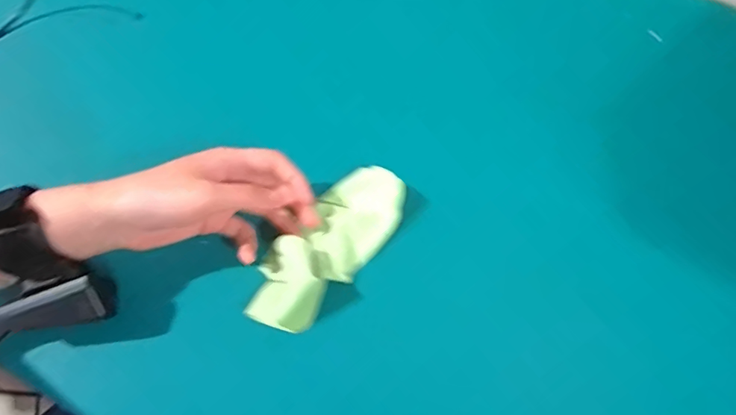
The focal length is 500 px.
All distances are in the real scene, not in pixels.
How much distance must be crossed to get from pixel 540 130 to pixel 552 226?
4.23 inches

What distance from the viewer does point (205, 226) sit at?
0.374 metres

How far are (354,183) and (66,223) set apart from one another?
0.658 ft

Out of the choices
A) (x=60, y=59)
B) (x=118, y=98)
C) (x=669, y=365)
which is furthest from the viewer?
(x=118, y=98)

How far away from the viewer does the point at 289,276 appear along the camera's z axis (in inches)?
14.43

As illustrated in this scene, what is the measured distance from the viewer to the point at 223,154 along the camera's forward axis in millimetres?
353

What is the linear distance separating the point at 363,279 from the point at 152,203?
11.48 inches

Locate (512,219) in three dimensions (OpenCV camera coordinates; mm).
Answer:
(161, 13, 551)

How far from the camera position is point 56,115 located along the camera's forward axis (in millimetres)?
591

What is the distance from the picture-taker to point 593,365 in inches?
18.32

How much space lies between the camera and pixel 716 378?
39.5 cm

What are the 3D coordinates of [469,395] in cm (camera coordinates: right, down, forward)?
(10.6, 19.7, 50.5)

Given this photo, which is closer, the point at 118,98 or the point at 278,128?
the point at 118,98

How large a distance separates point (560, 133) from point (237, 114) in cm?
43.1

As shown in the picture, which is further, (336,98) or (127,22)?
(336,98)

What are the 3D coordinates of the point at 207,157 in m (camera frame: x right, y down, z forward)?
(-0.112, -0.035, 0.350)

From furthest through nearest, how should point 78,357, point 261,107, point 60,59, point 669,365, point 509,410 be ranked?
point 261,107 → point 60,59 → point 509,410 → point 669,365 → point 78,357

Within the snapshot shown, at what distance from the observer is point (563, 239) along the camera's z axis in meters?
0.529

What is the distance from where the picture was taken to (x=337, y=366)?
543 mm

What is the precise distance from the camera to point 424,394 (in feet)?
1.703

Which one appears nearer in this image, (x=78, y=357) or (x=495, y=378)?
(x=78, y=357)

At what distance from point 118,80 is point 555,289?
22.56 inches

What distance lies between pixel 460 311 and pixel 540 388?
0.113m
